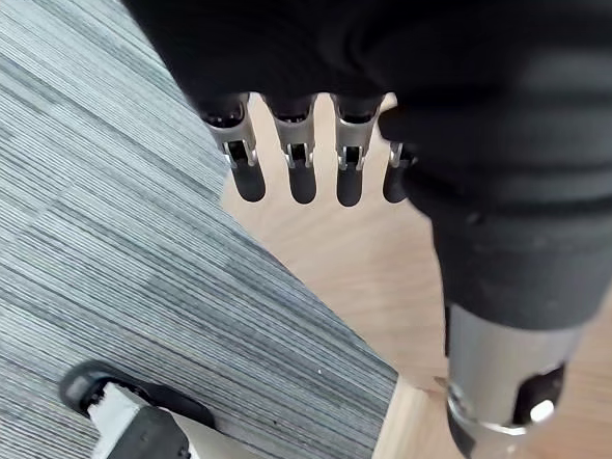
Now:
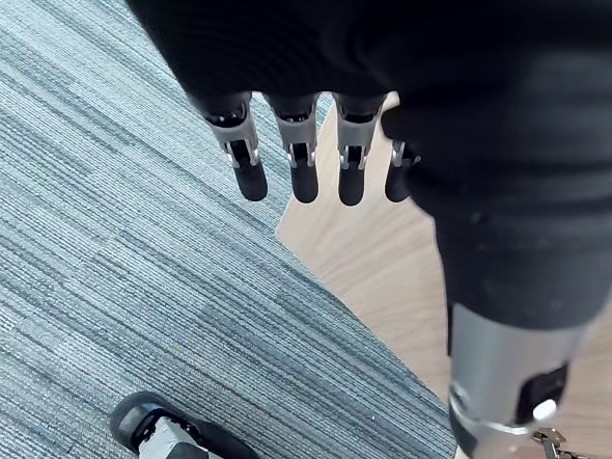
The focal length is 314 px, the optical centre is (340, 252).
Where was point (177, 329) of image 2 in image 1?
[122, 300]
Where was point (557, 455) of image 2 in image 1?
hidden
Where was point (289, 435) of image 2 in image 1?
[239, 391]
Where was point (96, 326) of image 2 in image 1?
[36, 300]
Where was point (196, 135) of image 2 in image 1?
[132, 91]
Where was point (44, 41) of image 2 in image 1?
out of view
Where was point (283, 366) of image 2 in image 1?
[233, 330]
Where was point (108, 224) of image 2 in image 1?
[38, 194]
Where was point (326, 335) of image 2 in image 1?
[276, 301]
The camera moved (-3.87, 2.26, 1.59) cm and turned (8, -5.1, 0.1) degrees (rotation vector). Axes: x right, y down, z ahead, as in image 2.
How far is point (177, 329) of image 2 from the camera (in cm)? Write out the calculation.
Same point in image 1: (122, 300)
Lens distortion: small
Corrected for the turn = (122, 300) rotated by (-8, 5.1, -0.1) degrees = (155, 342)
Parallax in x = 155 - 177 = -22 px
Pixels from centre = 155 - 340 = -185 px
Depth = (focal length * move right - pixels from centre * move ahead) / parallax = (314 * (-3.87) - (-185) * 1.59) / (-22) = (-1215.18 - (-294.15)) / (-22) = -921.03 / (-22) = 41.9 cm
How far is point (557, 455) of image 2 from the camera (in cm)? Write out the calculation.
Same point in image 1: hidden, so can't triangulate
Depth by eye ~ 35.6 cm
